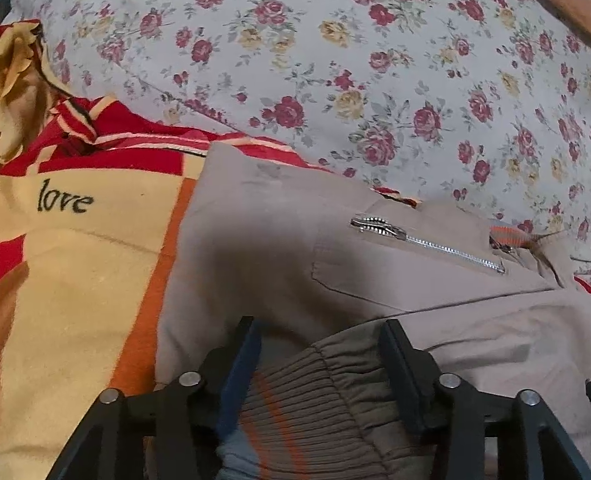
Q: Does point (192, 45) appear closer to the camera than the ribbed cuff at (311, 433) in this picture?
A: No
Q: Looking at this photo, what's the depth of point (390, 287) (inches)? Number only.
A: 5.1
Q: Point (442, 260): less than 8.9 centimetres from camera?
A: No
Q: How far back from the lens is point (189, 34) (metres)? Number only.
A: 0.186
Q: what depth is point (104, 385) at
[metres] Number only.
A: 0.083
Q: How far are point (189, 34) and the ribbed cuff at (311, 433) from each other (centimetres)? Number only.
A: 28.4
